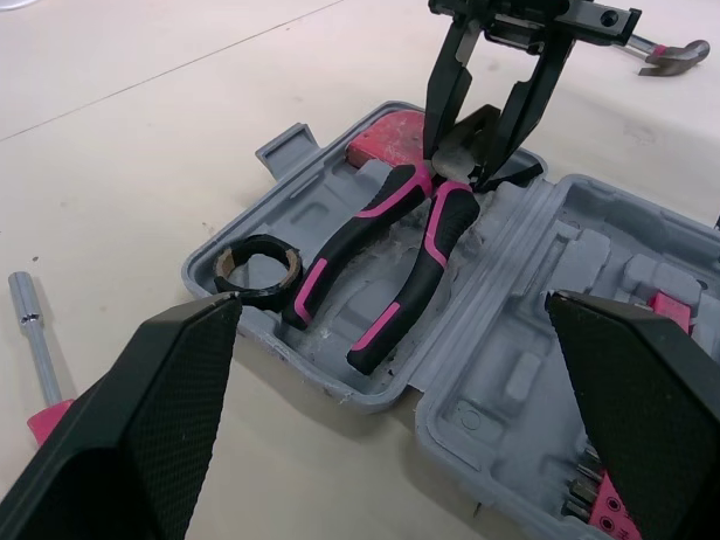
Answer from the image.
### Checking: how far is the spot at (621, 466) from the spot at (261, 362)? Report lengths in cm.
15.3 centimeters.

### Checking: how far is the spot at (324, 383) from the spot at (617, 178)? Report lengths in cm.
24.8 centimeters.

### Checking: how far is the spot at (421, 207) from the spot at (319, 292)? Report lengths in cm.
8.1 centimeters.

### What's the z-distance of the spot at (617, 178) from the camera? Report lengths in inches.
11.9 inches.

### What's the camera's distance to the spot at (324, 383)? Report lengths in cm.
18.1 centimeters.

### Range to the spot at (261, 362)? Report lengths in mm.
200 millimeters.

